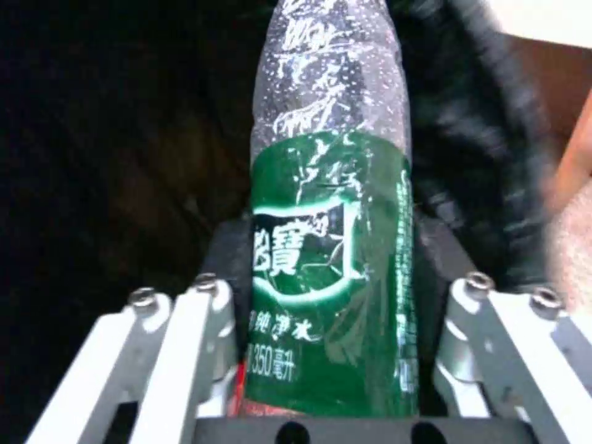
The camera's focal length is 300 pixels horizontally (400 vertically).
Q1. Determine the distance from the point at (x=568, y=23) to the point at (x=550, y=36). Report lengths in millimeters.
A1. The distance is about 25 millimeters.

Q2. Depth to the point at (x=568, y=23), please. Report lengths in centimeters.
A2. Looks like 52.5 centimeters.

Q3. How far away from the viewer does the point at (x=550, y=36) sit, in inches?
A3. The camera is 21.5 inches from the point at (x=550, y=36).

